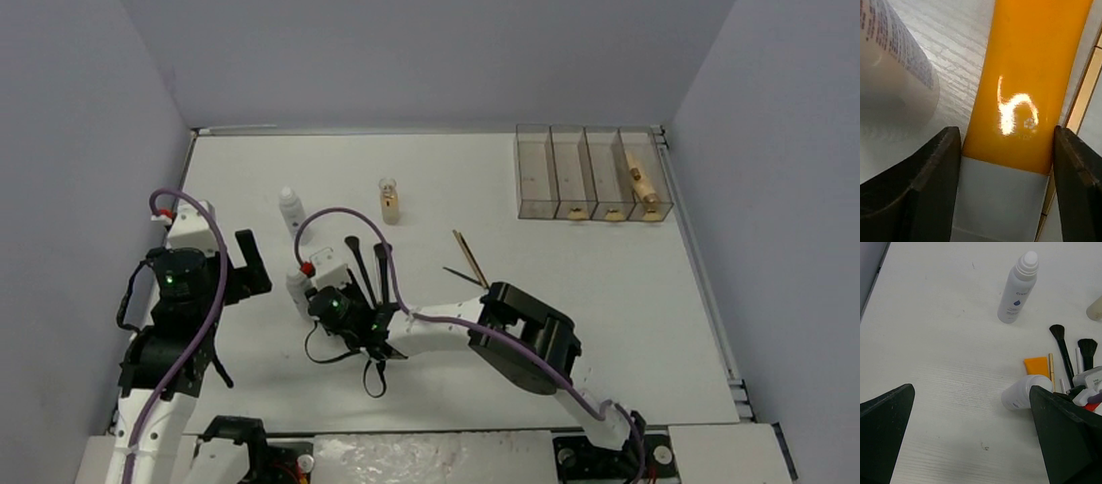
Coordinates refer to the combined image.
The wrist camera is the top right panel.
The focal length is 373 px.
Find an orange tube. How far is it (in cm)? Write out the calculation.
Position in the image: (1032, 58)
Edges: (979, 89), (1061, 108)
Apparent size = sqrt((1061 - 979)^2 + (108 - 89)^2) = 84 px
Actual size ≈ 3.3 cm
Distance = focal length * actual size / apparent size = 373 * 3.3 / 84 = 14.7 cm
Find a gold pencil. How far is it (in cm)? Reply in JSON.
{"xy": [1097, 58], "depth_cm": 16.0}
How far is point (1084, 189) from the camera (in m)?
0.086
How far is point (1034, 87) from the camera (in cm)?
14.3
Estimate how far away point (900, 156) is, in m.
0.152
